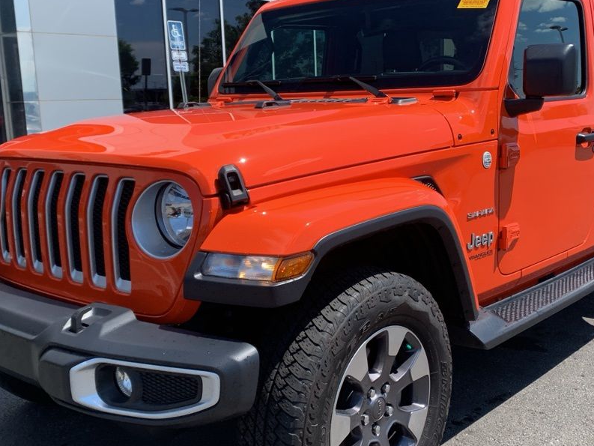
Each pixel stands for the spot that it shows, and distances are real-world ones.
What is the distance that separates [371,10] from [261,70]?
707 mm

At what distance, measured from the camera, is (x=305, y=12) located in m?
4.12

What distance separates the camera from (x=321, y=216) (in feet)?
7.52

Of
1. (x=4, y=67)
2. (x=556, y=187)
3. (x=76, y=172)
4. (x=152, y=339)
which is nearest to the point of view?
(x=152, y=339)

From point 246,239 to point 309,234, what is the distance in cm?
19

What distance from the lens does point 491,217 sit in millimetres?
3224

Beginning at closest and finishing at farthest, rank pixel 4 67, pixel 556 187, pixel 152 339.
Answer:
pixel 152 339 → pixel 556 187 → pixel 4 67

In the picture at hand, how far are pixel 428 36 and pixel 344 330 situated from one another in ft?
5.83

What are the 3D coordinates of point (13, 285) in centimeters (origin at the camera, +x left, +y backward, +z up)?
(112, -291, -25)

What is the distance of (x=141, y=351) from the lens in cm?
215

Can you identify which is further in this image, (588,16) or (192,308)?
(588,16)

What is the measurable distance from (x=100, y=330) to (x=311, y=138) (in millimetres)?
948

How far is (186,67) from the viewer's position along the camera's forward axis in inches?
494

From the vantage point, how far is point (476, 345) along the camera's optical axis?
3041 mm

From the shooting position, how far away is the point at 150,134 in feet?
9.08

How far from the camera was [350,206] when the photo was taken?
2395 millimetres

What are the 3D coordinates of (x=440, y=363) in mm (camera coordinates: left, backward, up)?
(-539, -2796, -529)

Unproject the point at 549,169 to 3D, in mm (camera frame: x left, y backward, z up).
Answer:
(-1214, -3593, 255)

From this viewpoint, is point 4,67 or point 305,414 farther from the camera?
point 4,67

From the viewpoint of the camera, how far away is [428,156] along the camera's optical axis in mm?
2885

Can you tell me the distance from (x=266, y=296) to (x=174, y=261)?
0.38 metres

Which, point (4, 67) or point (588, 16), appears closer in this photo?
point (588, 16)

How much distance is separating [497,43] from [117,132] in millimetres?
1717
